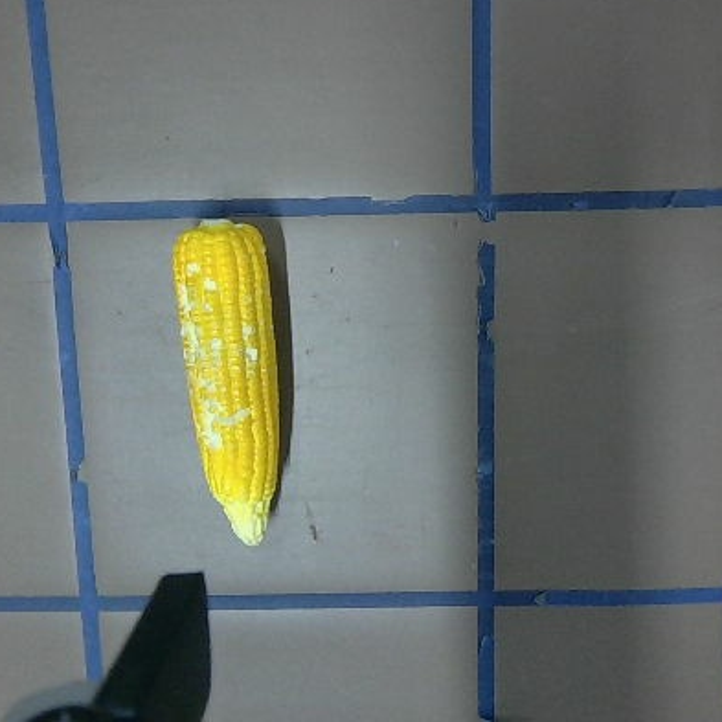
For the corn, the width is 4.6 cm.
The true length of the corn, not its pixel size, is 18.3 cm.
